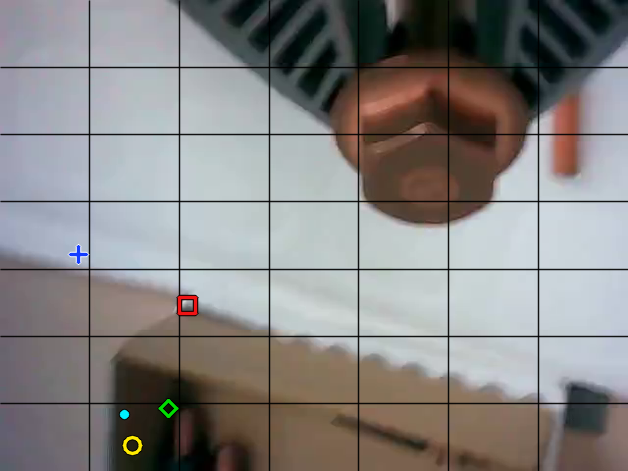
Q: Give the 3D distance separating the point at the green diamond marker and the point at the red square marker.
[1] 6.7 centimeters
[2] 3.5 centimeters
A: 1
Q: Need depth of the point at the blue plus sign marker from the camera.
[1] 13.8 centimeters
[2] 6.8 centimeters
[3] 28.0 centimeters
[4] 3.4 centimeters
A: 3
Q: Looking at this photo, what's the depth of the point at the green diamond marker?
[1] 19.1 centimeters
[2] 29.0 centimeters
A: 2
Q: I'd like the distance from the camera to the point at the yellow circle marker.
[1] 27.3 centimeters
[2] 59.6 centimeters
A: 1
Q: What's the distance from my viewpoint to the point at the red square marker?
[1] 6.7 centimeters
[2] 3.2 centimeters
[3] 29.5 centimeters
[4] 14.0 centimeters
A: 3
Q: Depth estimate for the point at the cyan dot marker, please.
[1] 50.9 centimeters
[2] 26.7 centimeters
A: 2
